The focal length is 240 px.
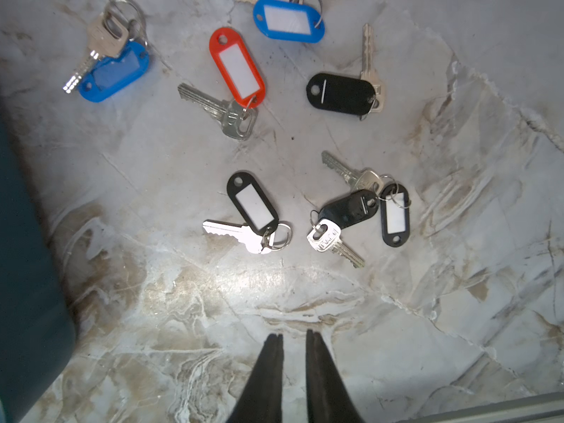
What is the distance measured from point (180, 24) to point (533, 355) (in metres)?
0.400

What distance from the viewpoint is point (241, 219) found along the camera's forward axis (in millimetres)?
179

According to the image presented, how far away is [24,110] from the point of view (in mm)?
160

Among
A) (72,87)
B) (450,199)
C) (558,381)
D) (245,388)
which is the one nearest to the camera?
(245,388)

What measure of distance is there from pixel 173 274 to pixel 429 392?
0.838 ft

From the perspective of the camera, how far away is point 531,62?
0.168 meters

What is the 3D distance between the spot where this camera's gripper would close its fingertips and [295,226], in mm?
96

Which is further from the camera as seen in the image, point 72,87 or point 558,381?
point 558,381

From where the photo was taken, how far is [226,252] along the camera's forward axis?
0.603 ft

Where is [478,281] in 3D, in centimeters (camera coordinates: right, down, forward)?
(17.5, 5.8, 20.1)

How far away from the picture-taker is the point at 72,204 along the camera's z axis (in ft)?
0.565

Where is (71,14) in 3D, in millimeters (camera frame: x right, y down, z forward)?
(-126, -111, 151)

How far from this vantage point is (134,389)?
0.664 ft

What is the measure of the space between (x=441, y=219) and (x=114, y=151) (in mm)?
248

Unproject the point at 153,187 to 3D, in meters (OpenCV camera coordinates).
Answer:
(-0.089, -0.016, 0.172)

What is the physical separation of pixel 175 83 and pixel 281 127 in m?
0.074

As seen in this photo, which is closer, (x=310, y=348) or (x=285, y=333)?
(x=310, y=348)

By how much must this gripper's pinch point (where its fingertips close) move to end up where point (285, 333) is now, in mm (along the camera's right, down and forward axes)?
(-3, 45, 105)

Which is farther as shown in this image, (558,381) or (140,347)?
(558,381)

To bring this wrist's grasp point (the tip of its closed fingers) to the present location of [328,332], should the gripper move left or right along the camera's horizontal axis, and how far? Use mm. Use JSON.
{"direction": "right", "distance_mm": 34}

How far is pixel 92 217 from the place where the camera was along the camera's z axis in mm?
175

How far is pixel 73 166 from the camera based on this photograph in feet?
0.549

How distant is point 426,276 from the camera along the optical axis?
19.7 cm

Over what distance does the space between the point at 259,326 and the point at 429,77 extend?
221mm

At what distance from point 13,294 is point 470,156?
0.310m

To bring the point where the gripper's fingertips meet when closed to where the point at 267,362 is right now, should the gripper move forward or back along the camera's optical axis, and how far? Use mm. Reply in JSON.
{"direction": "back", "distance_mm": 18}

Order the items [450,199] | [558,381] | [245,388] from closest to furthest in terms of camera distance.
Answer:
[245,388] → [450,199] → [558,381]
